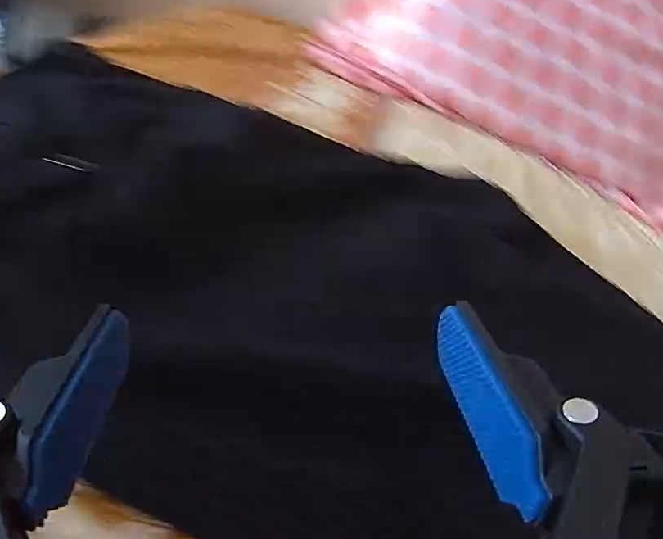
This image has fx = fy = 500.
Question: Can you tell me which is farther away, the black pants near (255, 272) or the spot at (465, 60)?
Answer: spot at (465, 60)

Question: Does the spot at (86, 202) or the spot at (178, 432) sit farther from the camera?
Answer: spot at (86, 202)

Question: Which is closest to the camera between the spot at (298, 210) and the spot at (526, 234)?
Answer: spot at (298, 210)

Question: How much more distant from the viewpoint is the spot at (255, 48) than the spot at (583, 380) in cm? Number only.
Answer: 21.8

Question: Now find how far the black pants near (255, 272) is from the spot at (178, 432). Answer in cm. Number only.
Answer: 8.2

